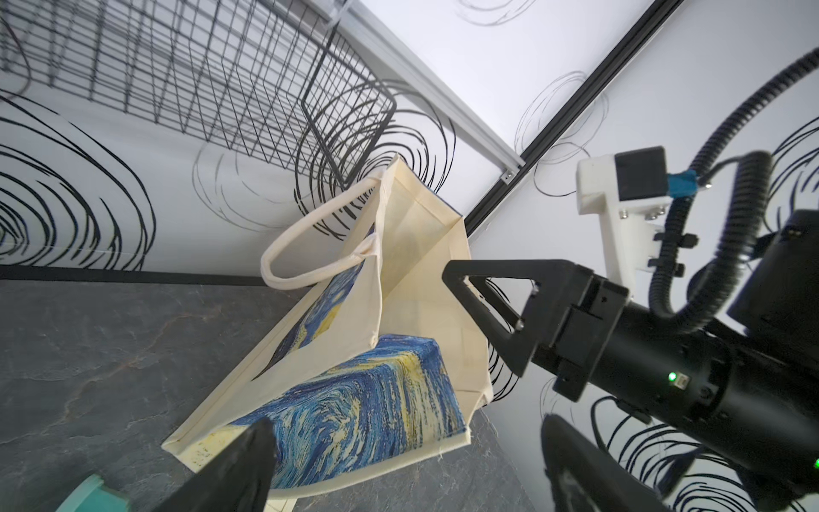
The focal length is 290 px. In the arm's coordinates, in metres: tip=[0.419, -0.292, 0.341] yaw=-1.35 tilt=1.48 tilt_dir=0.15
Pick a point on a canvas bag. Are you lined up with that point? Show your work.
Canvas bag: pixel (379, 294)
Spot straight below the gripper: below the picture
Offset right in the picture ≈ 0.010 m
Offset up in the picture ≈ 0.114 m
Picture right, in the arm's axes = (cos(yaw), sin(yaw)) = (cos(-1.35), sin(-1.35)) = (0.219, -0.976)
Picture up, in the arm's axes = (-sin(yaw), cos(yaw)) = (0.976, 0.219)
Move = offset right · picture right + offset up · picture up = 0.010 · (0.219, -0.976) + 0.114 · (0.976, 0.219) = (0.113, 0.015) m
Target = tip + move = (0.419, -0.292) + (0.113, 0.015) = (0.532, -0.277) m
Length of the move = √(0.113² + 0.015²) = 0.114 m
Lined up (within 0.02 m)? 0.114 ≥ 0.02, so no
